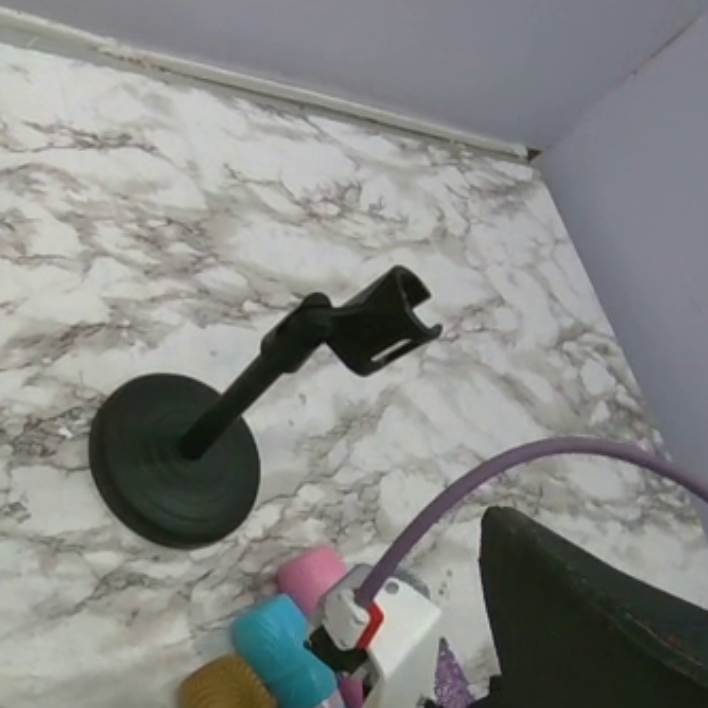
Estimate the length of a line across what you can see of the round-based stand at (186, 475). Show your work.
Real size ≈ 10.9 cm
Endpoints: (111, 394), (234, 526)
Size in pixels = √((234 - 111)² + (526 - 394)²) = 180 px
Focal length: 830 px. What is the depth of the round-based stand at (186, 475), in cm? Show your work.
Distance = focal length · real size / size in pixels = 830 · 10.9 / 180 = 50.3 cm
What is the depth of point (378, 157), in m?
0.791
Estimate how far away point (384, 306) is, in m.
0.395
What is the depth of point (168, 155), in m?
0.635
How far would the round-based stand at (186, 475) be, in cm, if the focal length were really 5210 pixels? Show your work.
Distance = focal length · real size / size in pixels = 5210 · 10.9 / 180 = 315.5 cm
